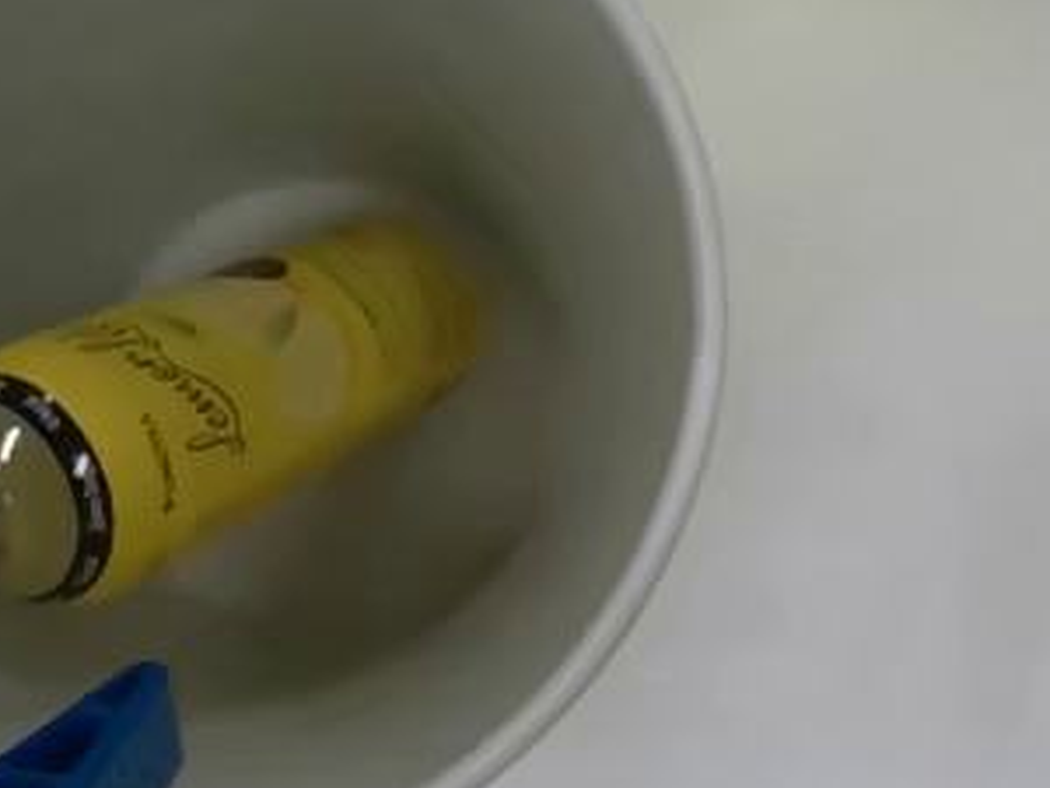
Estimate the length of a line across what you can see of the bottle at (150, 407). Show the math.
Physical size ≈ 5.9 cm
Endpoints: (116, 308), (196, 539)
Apparent size = √((196 − 116)² + (539 − 308)²) = 244 px
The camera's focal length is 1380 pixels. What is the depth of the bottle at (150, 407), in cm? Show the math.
Distance = focal length × physical size ÷ apparent size = 1380 × 5.9 ÷ 244 = 33.4 cm
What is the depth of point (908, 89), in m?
0.506
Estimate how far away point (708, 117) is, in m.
0.496
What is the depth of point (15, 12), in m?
0.317
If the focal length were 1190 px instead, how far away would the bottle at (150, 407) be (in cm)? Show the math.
Distance = focal length × physical size ÷ apparent size = 1190 × 5.9 ÷ 244 = 28.8 cm
